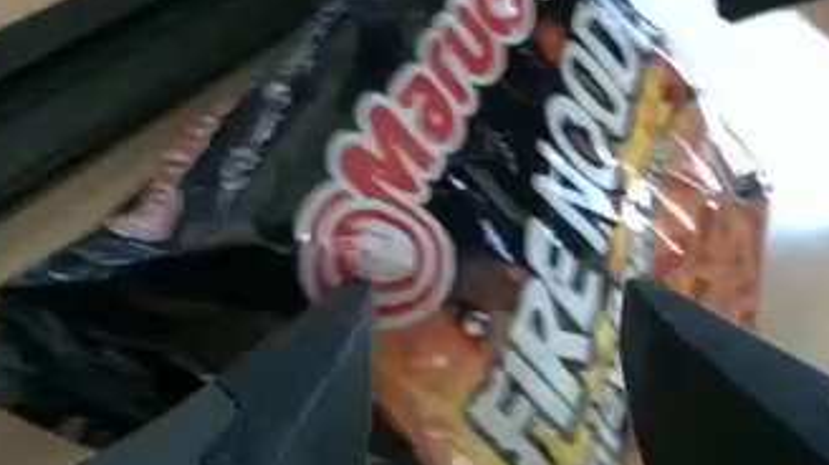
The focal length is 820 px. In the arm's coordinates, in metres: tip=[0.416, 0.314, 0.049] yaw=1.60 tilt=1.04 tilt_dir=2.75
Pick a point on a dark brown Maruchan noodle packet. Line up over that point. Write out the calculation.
Dark brown Maruchan noodle packet: at (476, 157)
Going straight down, the gripper lands at: (447, 334)
Offset right in the image ≈ 0.002 m
Offset up in the image ≈ 0.028 m
Image right, in the arm's axes = (cos(yaw), sin(yaw)) = (cos(1.60), sin(1.60)) = (-0.029, 1.000)
Image up, in the arm's axes = (-sin(yaw), cos(yaw)) = (-1.000, -0.029)
Move = offset right × image right + offset up × image up = 0.002 × (-0.029, 1.000) + 0.028 × (-1.000, -0.029) = (-0.028, 0.001) m
Goal = tip + move = (0.416, 0.314) + (-0.028, 0.001) = (0.388, 0.315) m
Length of the move = √((-0.028)² + 0.001²) = 0.028 m
Lined up before the move (within 0.02 m)? 0.028 ≥ 0.02, so no
